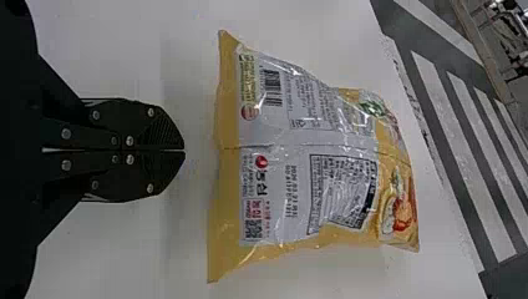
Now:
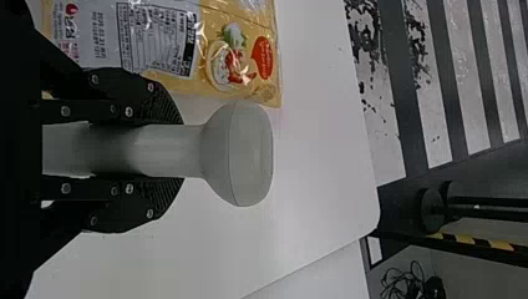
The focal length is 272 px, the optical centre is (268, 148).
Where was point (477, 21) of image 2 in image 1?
[467, 128]
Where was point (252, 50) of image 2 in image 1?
[408, 193]
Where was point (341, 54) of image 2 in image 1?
[431, 178]
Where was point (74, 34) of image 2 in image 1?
[266, 190]
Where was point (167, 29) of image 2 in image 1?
[353, 179]
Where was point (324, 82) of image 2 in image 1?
[427, 210]
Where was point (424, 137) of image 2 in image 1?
hidden
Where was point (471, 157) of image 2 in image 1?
[500, 264]
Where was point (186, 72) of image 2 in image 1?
[359, 224]
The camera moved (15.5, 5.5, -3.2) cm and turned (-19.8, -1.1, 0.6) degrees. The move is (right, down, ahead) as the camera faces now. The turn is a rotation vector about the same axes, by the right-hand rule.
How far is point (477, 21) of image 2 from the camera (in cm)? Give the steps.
Same point in image 1: (467, 128)
Lens distortion: small
Without the rotation = (467, 128) rotated by (19.8, 1.1, -0.6) degrees = (494, 23)
Parallax in x = 494 - 477 = 17 px
Pixels from centre = 494 - 268 = 226 px
Depth = (focal length * move right - pixels from centre * move ahead) / parallax = (272 * 15.5 - 226 * (-3.2)) / 17 = (4216 - (-723.2)) / 17 = 4939.2 / 17 = 290.5 cm
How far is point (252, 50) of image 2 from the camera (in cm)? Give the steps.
Same point in image 1: (408, 193)
Lens distortion: small
Without the rotation = (408, 193) rotated by (19.8, 1.1, -0.6) degrees = (415, 96)
Parallax in x = 415 - 252 = 163 px
Pixels from centre = 415 - 268 = 147 px
Depth = (focal length * move right - pixels from centre * move ahead) / parallax = (272 * 15.5 - 147 * (-3.2)) / 163 = (4216 - (-470.4)) / 163 = 4686.4 / 163 = 28.8 cm
